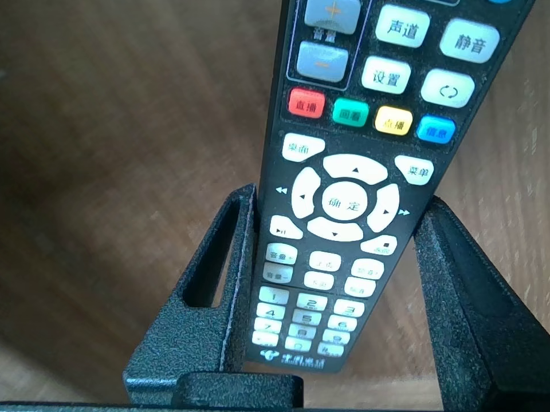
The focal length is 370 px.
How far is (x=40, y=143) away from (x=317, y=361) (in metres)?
0.142

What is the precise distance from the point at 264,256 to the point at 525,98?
99mm

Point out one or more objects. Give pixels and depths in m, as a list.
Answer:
- drawer [81, 143]: 0.152 m
- remote [364, 115]: 0.086 m

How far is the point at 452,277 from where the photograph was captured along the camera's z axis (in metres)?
0.081

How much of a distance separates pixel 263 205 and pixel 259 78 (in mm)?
48

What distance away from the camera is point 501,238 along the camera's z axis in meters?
0.145

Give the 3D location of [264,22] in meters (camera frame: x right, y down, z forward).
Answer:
(-0.003, -0.058, 0.118)

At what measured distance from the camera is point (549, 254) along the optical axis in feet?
0.480

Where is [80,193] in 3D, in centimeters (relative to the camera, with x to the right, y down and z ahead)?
(-8.3, -0.5, 16.6)

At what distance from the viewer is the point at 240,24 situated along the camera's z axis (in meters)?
0.119

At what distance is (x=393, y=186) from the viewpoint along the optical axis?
9.7 centimetres

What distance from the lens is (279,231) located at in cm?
11.3

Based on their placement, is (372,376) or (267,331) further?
(372,376)

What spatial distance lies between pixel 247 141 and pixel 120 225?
7.5cm

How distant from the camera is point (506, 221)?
141 mm

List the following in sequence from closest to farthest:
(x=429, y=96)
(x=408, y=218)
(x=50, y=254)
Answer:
(x=429, y=96), (x=408, y=218), (x=50, y=254)

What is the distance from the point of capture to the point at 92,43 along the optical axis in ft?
0.426

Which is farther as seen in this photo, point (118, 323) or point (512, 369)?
point (118, 323)
